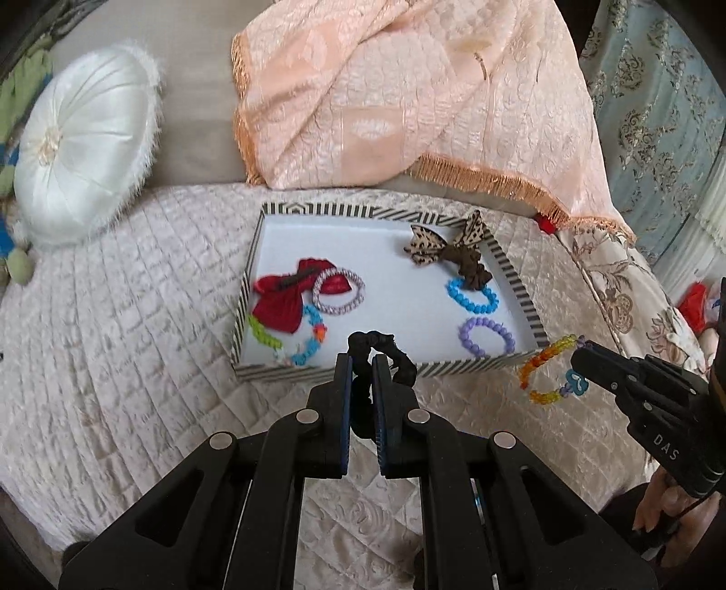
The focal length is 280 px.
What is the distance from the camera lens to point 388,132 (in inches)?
15.21

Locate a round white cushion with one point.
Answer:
(81, 145)

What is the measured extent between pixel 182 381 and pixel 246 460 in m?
0.206

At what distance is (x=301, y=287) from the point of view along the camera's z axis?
0.928ft

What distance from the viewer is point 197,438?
18.4 centimetres

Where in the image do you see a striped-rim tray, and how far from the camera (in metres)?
[516, 289], 0.330 metres

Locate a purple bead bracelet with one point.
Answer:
[487, 338]

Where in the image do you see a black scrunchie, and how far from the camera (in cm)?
[404,371], 13.7 cm

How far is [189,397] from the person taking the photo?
0.206 m

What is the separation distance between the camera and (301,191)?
44.2 cm

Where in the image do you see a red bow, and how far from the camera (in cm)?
(281, 300), 26.3 cm

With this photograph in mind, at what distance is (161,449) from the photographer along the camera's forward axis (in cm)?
16.7

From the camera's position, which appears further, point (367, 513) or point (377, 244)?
point (377, 244)

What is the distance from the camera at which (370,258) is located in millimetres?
349

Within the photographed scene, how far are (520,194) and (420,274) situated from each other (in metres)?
0.328

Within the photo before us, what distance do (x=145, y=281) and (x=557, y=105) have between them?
78.1 centimetres

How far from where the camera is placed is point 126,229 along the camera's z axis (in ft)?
1.059

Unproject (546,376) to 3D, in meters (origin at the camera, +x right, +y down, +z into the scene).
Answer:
(0.232, 0.098, 0.279)

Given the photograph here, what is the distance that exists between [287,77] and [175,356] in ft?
1.313

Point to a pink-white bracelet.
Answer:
(338, 291)

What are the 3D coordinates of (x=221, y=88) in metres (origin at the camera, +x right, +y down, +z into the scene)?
(-0.237, -0.359, 0.336)

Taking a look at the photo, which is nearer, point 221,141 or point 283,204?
point 283,204

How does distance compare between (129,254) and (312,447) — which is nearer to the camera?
(312,447)
